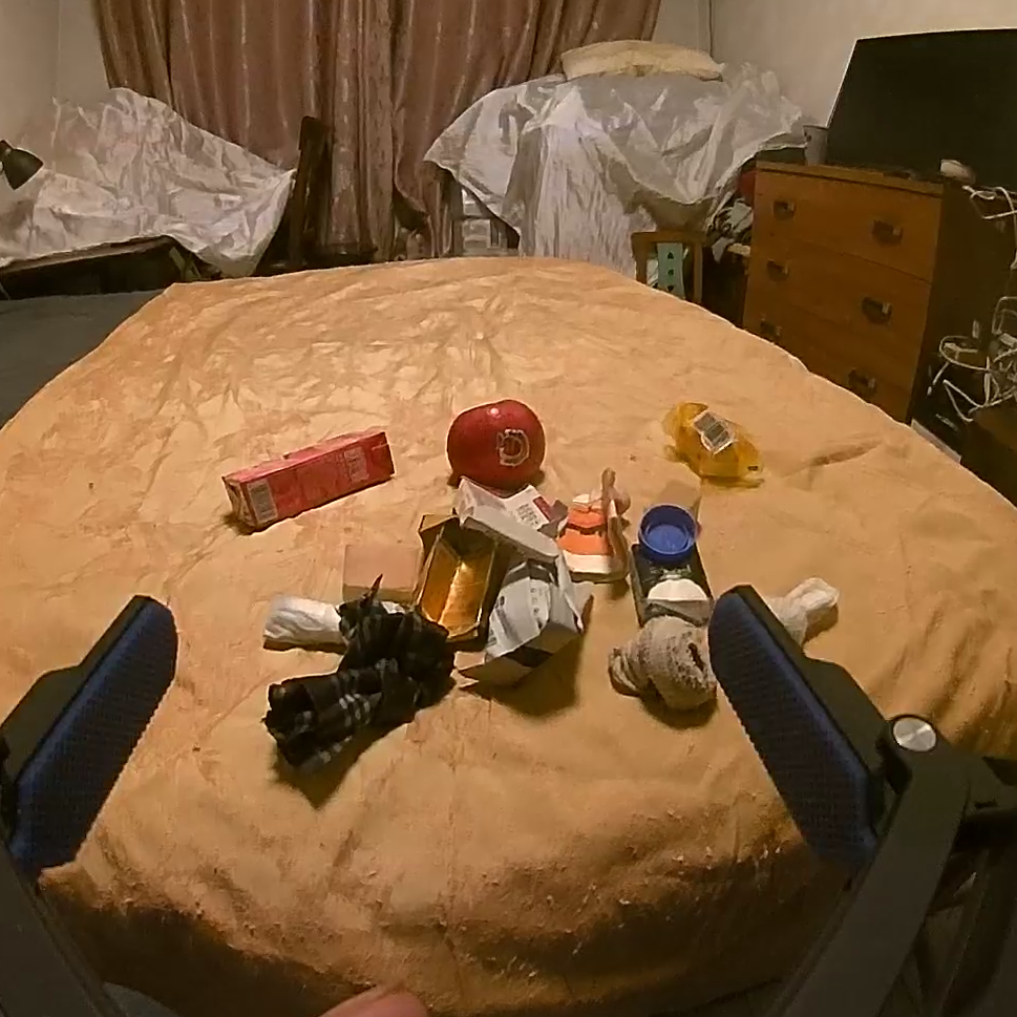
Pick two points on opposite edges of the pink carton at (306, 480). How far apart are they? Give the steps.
Physical size ≈ 13.5 cm
Opposite edges: (231, 506), (390, 451)
Size in the image = √((390 − 231)² + (506 − 451)²) = 168 px
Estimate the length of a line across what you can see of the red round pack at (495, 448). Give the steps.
Physical size ≈ 7.7 cm
Opposite edges: (446, 448), (545, 448)
Size in the image = 545 − 446 = 99 px
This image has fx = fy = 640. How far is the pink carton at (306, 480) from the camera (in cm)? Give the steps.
Distance = focal length × physical size / size in the image = 640 × 13.5 / 168 = 51.4 cm
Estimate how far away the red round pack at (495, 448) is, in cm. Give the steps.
Distance = focal length × physical size / size in the image = 640 × 7.7 / 99 = 49.8 cm
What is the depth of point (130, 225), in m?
1.81
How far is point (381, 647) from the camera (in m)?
0.31
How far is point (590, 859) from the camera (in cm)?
23.1
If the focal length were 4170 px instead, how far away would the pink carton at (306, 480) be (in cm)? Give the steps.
Distance = focal length × physical size / size in the image = 4170 × 13.5 / 168 = 335.1 cm
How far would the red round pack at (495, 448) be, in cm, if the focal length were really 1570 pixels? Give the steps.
Distance = focal length × physical size / size in the image = 1570 × 7.7 / 99 = 122.1 cm
